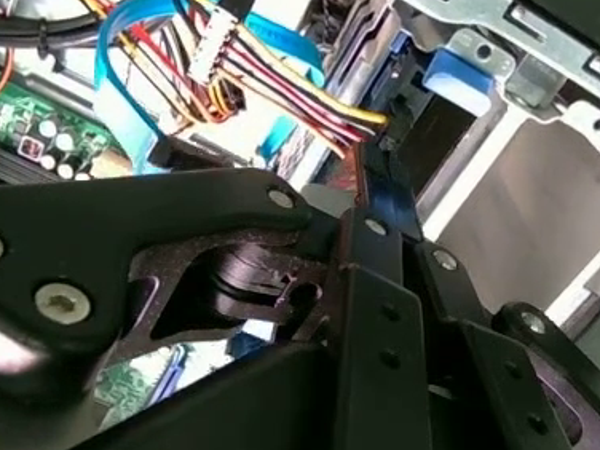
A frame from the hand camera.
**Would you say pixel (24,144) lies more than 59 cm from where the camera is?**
Nope.

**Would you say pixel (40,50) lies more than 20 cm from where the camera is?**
Yep.

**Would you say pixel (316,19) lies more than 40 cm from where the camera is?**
Nope.

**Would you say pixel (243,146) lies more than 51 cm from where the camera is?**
Nope.

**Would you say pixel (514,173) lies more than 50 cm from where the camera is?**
Nope.

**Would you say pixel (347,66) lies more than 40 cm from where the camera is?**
Nope.

